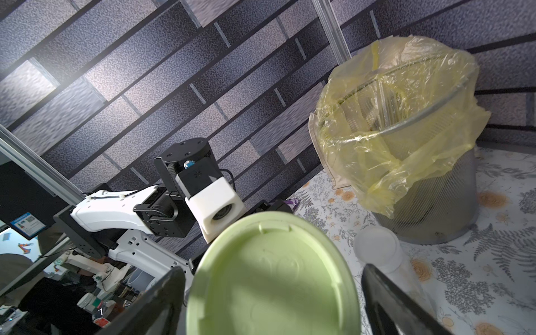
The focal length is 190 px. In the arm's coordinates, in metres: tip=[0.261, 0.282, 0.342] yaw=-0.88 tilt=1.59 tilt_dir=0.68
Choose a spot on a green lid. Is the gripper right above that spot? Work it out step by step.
Green lid: at (289, 276)
Going straight down, the gripper lands at: (271, 275)
Offset right in the picture: about 0.007 m
Offset up in the picture: about -0.001 m
Picture right, in the arm's axes = (cos(yaw), sin(yaw)) = (cos(-0.88), sin(-0.88)) = (0.637, -0.771)
Picture up, in the arm's axes = (-sin(yaw), cos(yaw)) = (0.771, 0.637)
Move = offset right * picture right + offset up * picture up = 0.007 * (0.637, -0.771) + (-0.001) * (0.771, 0.637) = (0.004, -0.006) m
New position = tip + move = (0.261, 0.282) + (0.004, -0.006) = (0.265, 0.276) m
Distance to move = sqrt(0.004^2 + (-0.006)^2) = 0.007 m
Lined up (within 0.02 m)? 0.007 < 0.02, so yes
